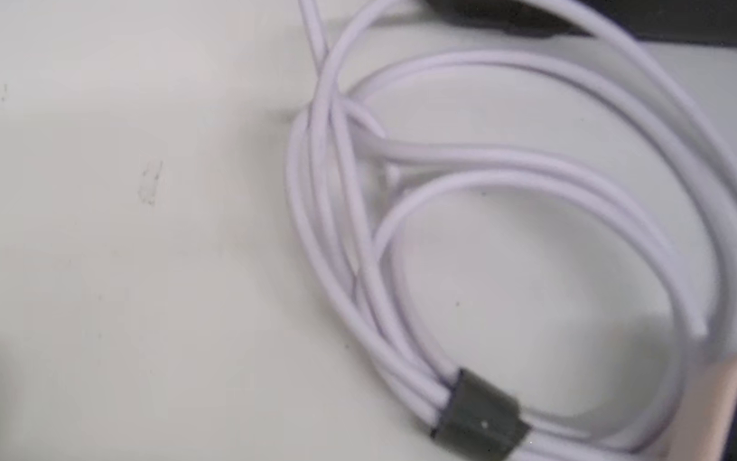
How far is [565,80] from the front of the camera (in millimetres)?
185

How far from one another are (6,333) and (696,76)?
18.9 cm

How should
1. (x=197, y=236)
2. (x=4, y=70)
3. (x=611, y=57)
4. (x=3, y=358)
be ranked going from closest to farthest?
(x=3, y=358) → (x=197, y=236) → (x=4, y=70) → (x=611, y=57)

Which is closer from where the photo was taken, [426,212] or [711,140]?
[426,212]

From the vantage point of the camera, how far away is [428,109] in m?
0.174

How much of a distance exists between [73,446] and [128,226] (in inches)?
2.10

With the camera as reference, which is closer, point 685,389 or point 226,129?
point 685,389

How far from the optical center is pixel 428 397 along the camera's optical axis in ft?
0.414

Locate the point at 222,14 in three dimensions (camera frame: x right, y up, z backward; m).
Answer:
(-0.046, 0.062, -0.187)

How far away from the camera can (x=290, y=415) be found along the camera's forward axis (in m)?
0.126

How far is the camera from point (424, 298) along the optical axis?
0.143 m

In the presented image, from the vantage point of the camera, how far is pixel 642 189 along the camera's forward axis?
169 millimetres

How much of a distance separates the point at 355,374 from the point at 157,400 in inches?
1.71

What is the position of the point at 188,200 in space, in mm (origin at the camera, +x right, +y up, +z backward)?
(-47, 7, -151)

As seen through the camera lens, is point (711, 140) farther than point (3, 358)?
Yes

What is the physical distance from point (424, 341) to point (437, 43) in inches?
3.55

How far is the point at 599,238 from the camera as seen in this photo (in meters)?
0.159

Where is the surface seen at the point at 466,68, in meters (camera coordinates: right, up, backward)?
(0.024, 0.041, -0.184)

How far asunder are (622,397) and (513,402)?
1.01 inches

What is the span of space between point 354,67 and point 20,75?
100mm

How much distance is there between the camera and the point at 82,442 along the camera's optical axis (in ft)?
0.381

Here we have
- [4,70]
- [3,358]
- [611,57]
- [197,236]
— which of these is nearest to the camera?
[3,358]

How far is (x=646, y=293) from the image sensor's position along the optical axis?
153 mm
